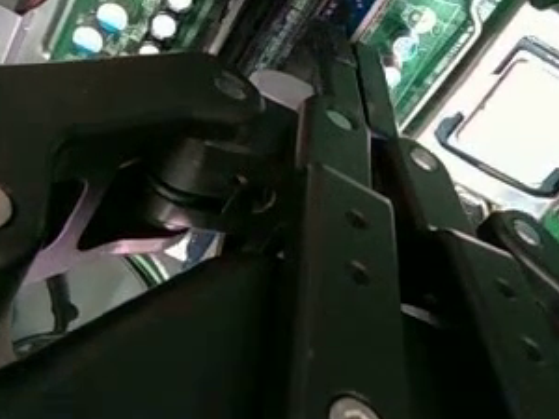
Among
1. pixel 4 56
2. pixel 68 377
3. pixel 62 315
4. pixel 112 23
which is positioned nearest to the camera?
pixel 68 377

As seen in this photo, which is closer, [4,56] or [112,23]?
[112,23]

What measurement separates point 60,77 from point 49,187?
0.074 feet

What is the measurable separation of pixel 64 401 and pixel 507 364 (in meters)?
0.048

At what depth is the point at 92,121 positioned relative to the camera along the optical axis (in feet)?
0.303

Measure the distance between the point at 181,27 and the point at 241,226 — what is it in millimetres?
84

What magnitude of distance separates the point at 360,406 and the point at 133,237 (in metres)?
0.057

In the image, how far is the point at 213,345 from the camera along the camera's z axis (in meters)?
0.077

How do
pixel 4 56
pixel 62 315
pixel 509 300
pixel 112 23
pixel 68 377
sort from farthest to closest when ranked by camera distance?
pixel 62 315
pixel 4 56
pixel 112 23
pixel 509 300
pixel 68 377

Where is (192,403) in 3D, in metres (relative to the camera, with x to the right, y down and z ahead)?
(-0.008, 0.017, 0.070)

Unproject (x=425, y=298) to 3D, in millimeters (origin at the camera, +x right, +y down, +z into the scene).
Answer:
(20, 12, 104)

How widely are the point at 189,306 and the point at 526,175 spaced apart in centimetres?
14.5

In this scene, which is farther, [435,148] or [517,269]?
[435,148]

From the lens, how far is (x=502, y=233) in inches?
4.94

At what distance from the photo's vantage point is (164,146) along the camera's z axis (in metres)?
0.108

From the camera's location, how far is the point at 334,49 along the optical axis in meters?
0.154

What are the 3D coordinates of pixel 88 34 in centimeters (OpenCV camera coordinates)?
(-4.9, -4.4, 18.4)

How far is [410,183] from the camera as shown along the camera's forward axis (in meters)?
0.121

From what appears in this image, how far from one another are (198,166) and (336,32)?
0.066 meters

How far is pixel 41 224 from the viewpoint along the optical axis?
77mm

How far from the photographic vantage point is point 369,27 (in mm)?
182

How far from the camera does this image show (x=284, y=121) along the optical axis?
0.408 ft

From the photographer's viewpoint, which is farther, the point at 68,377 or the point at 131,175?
the point at 131,175
